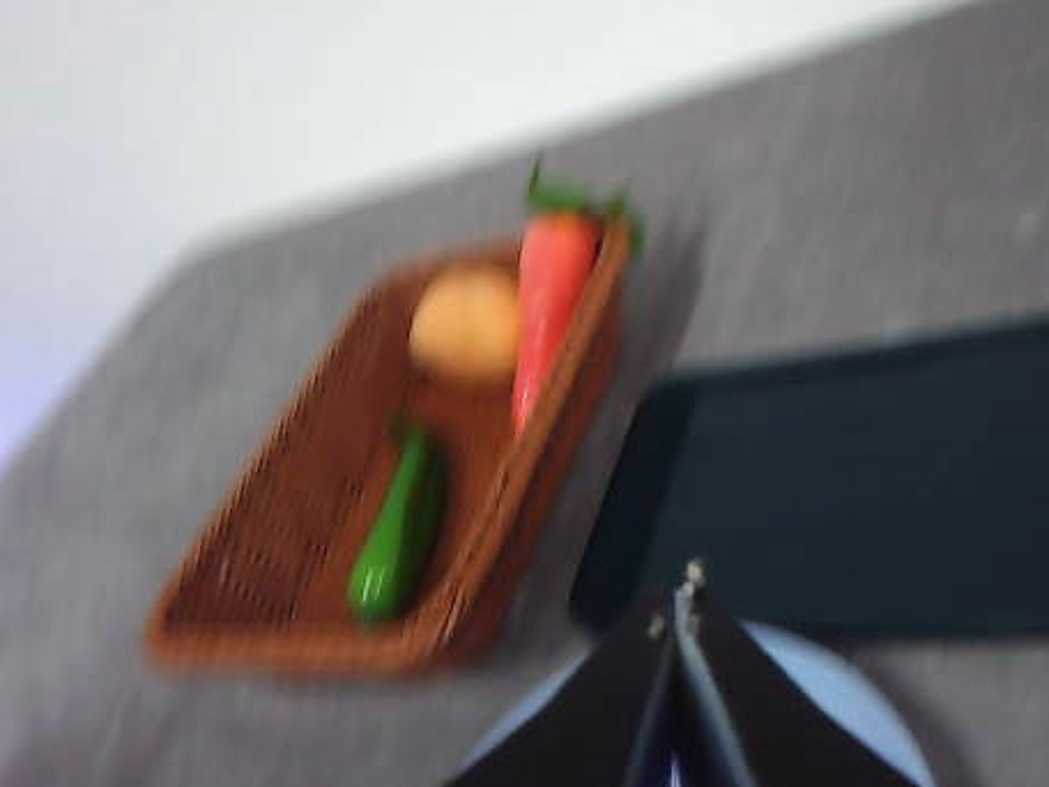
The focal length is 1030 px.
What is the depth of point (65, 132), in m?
0.944
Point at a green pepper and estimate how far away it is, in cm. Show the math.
Pixel: (389, 567)
Opposite edges: (378, 520), (436, 541)
Apparent size = √((436 - 378)² + (541 - 520)²) = 62 px
True size ≈ 3.0 cm
Distance = focal length × true size / apparent size = 1030 × 3.0 / 62 = 49.8 cm
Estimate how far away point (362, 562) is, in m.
0.482
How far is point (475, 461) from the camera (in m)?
0.554
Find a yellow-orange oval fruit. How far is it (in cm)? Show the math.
Pixel: (465, 318)
Opposite edges: (464, 268), (464, 380)
Apparent size = 380 - 268 = 112 px
True size ≈ 6.3 cm
Distance = focal length × true size / apparent size = 1030 × 6.3 / 112 = 57.9 cm
